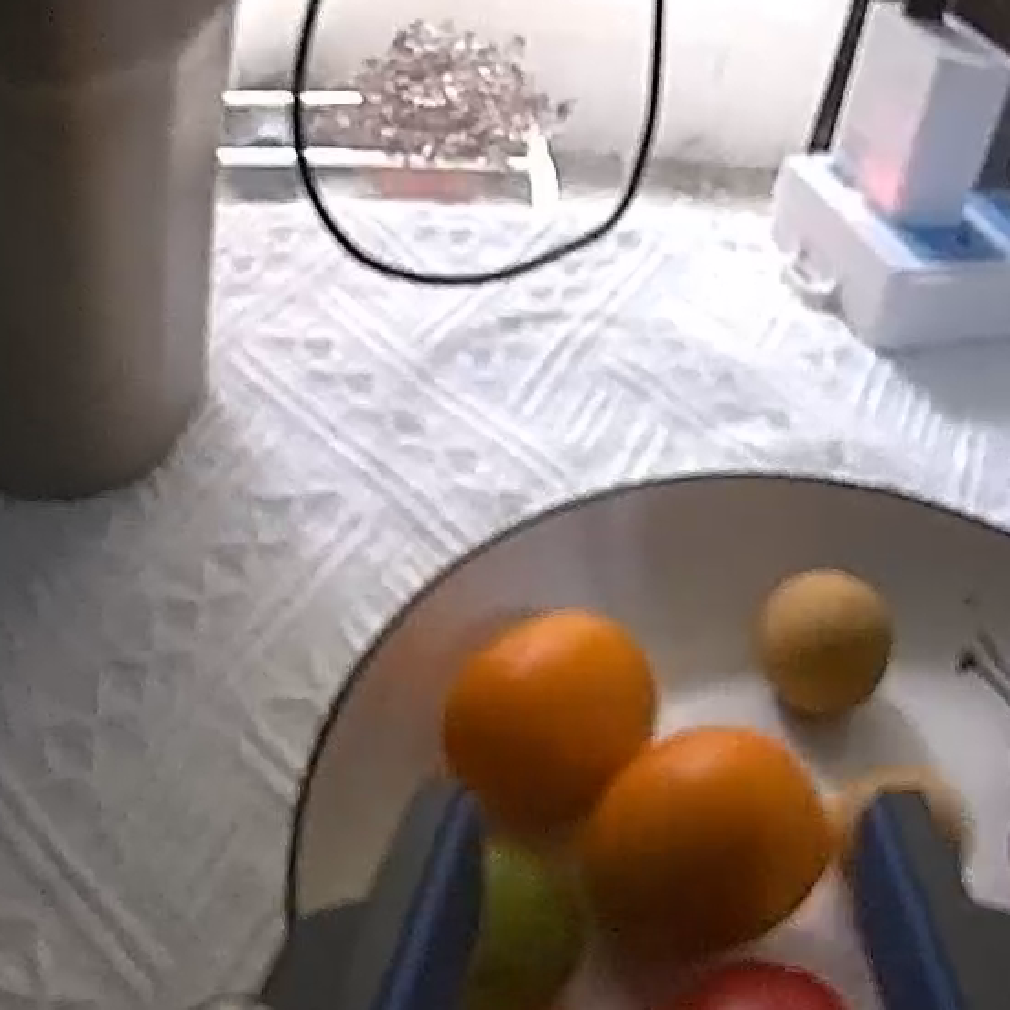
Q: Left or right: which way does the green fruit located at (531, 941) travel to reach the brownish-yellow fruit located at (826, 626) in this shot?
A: right
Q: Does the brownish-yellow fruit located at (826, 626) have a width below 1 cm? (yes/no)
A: No
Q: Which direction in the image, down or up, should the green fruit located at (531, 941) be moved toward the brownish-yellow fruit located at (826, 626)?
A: up
